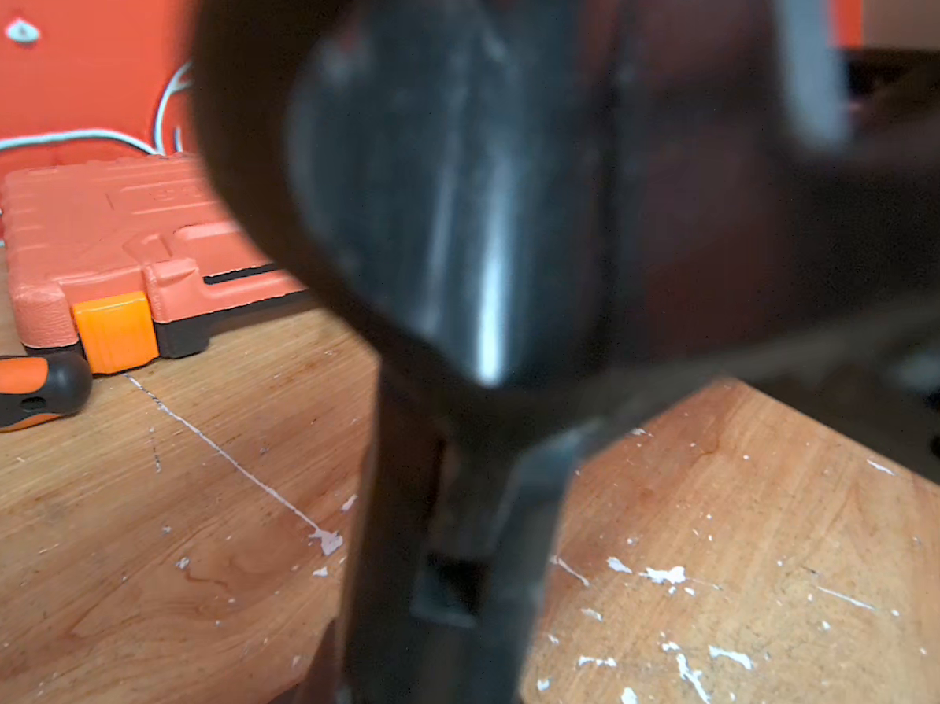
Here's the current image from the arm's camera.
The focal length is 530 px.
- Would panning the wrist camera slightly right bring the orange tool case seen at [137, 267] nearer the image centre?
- no
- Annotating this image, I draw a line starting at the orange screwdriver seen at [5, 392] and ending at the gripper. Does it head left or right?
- right
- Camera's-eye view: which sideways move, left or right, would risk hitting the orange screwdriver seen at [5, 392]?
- left
